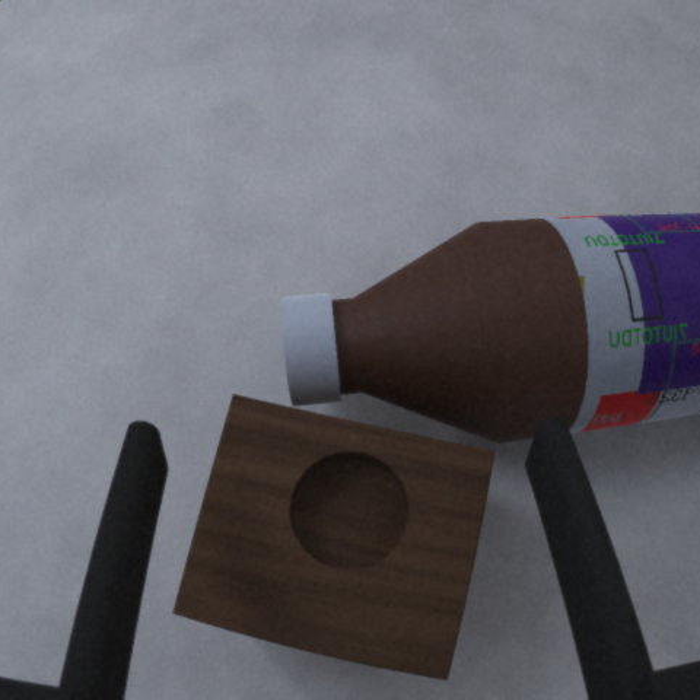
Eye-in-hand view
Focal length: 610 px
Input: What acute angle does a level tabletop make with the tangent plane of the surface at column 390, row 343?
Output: 34 degrees
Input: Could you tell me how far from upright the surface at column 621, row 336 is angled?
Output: 63 degrees
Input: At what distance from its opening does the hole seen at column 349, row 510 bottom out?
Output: 0.4 inches
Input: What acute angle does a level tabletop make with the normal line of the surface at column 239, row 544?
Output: 90 degrees
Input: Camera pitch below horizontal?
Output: 70 degrees
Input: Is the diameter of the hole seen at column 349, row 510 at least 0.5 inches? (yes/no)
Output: yes
